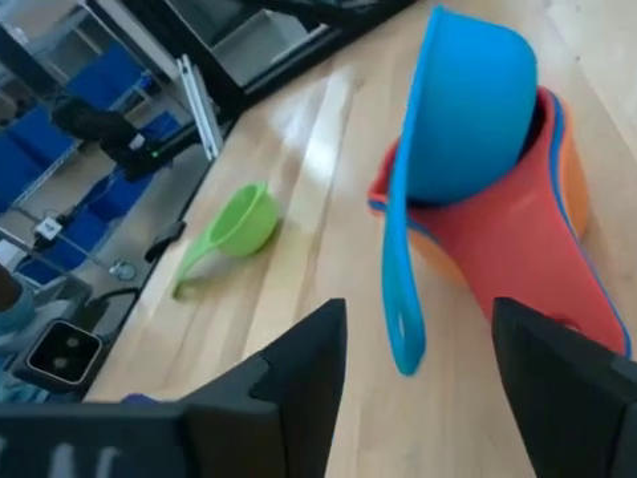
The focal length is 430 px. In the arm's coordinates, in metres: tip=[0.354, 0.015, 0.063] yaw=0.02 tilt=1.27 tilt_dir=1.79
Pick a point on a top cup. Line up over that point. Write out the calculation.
Top cup: at (461, 112)
Where the gripper would land: (517, 424)
Offset right in the image ≈ 0.029 m, ignoring height (the point only appears left of the landing spot because of the viewpoint)
Offset up in the image ≈ 0.057 m
Image right, in the arm's axes = (cos(yaw), sin(yaw)) = (cos(0.02), sin(0.02)) = (1.000, 0.020)
Image up, in the arm's axes = (-sin(yaw), cos(yaw)) = (-0.020, 1.000)
Move = offset right · image right + offset up · image up = 0.029 · (1.000, 0.020) + 0.057 · (-0.020, 1.000) = (0.028, 0.058) m
New position = tip + move = (0.354, 0.015) + (0.028, 0.058) = (0.382, 0.073) m
Length of the move = √(0.028² + 0.058²) = 0.064 m
Already lined up (within 0.02 m)? 0.064 ≥ 0.02, so no
